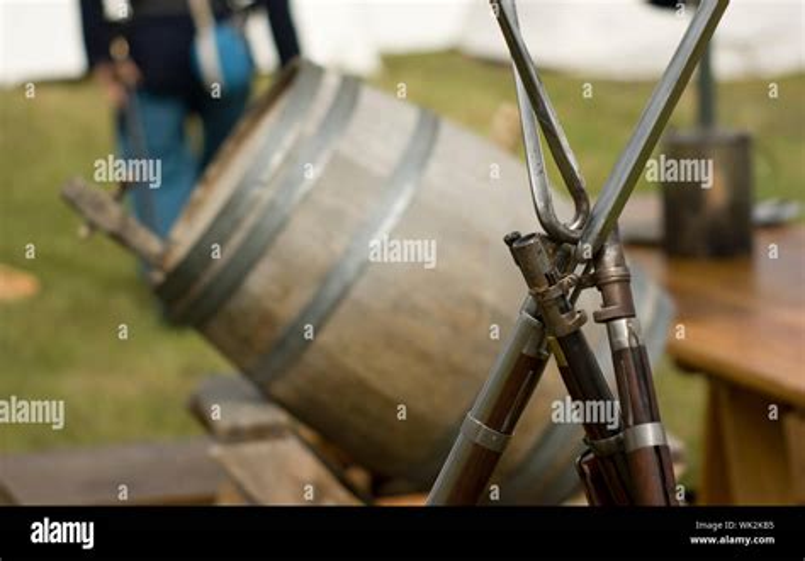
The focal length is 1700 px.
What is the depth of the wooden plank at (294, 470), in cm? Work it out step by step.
Opposite edges: (209, 447), (362, 503)
True span: about 28.5 cm
Span in pixels = sqrt((362 - 209)^2 + (503 - 447)^2) = 163 px
Distance = focal length * true span / span in pixels = 1700 * 28.5 / 163 = 297.2 cm
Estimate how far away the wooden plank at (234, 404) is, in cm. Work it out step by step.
Opposite edges: (203, 377), (273, 437)
True span: about 17.1 cm
Span in pixels = sqrt((273 - 203)^2 + (437 - 377)^2) = 92 px
Distance = focal length * true span / span in pixels = 1700 * 17.1 / 92 = 316.0 cm
